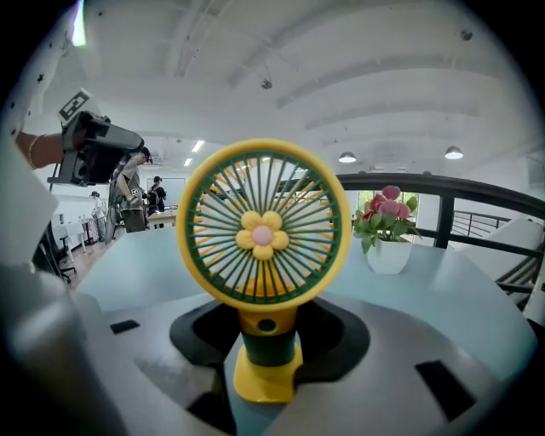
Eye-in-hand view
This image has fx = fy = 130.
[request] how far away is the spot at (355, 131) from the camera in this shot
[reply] I'd estimate 335.5 cm.
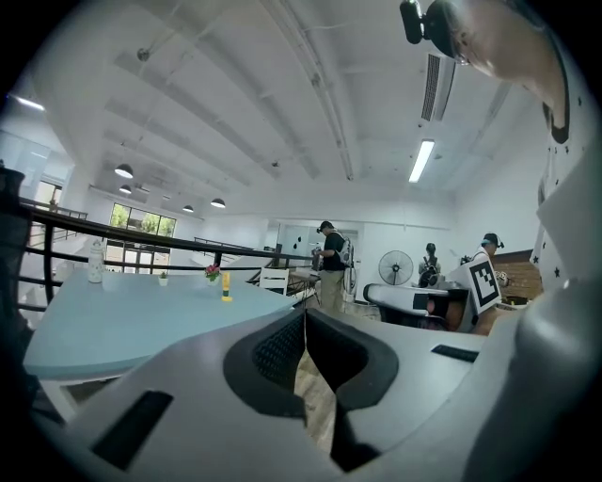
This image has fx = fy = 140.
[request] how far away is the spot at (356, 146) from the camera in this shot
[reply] I'd estimate 265.7 cm.
